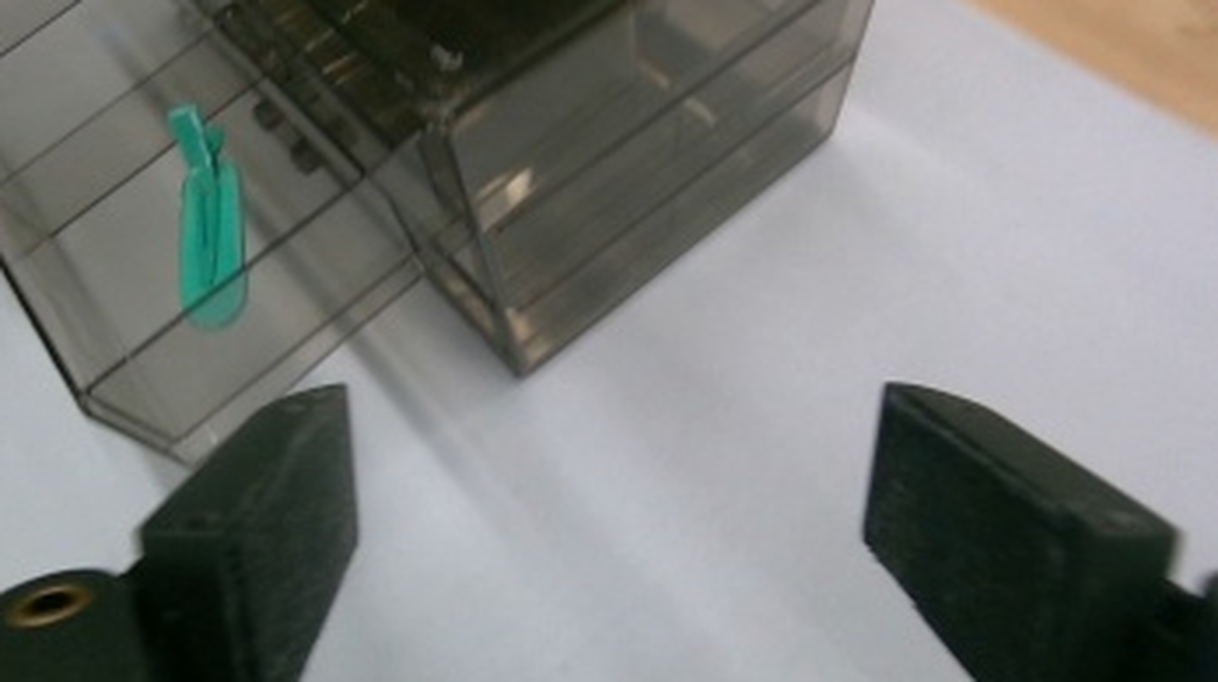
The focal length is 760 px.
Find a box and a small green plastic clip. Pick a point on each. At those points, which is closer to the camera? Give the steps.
Box: at (498, 131), depth ≈ 14.3 cm
Small green plastic clip: at (211, 250), depth ≈ 16.7 cm
Compare the depths: 14.3 < 16.7
Closer: box
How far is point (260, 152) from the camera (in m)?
0.280
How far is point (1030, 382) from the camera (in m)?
0.207
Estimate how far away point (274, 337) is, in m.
0.148
